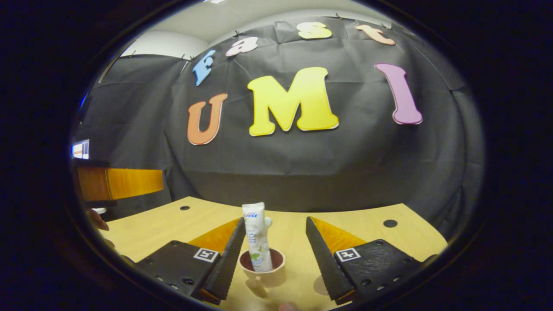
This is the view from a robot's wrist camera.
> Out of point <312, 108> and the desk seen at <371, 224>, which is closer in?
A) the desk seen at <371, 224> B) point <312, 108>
A
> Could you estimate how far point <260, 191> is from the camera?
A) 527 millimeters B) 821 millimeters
A
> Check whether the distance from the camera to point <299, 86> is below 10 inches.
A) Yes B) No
B
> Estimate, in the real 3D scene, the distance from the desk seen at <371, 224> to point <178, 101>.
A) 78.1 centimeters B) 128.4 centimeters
B
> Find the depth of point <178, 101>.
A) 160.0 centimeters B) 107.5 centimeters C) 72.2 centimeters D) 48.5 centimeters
C
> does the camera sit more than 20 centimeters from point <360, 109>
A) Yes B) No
A
